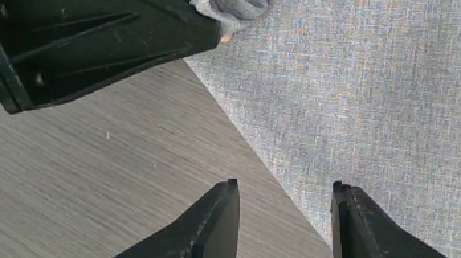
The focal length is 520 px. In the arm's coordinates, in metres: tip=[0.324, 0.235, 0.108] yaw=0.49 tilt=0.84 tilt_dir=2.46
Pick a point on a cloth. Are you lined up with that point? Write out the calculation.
Cloth: pixel (448, 57)
Going straight down, the gripper lands at: (371, 155)
Gap right in the image ≈ 0.032 m
Gap up in the image ≈ 0.043 m
Image right, in the arm's axes = (cos(yaw), sin(yaw)) = (cos(0.49), sin(0.49)) = (0.882, 0.471)
Image up, in the arm's axes = (-sin(yaw), cos(yaw)) = (-0.471, 0.882)
Move = gap right * image right + gap up * image up = 0.032 * (0.882, 0.471) + 0.043 * (-0.471, 0.882) = (0.008, 0.053) m
New position = tip + move = (0.324, 0.235) + (0.008, 0.053) = (0.332, 0.288) m
Length of the move = sqrt(0.008^2 + 0.053^2) = 0.054 m
Lined up (within 0.02 m)? 0.054 >= 0.02, so no
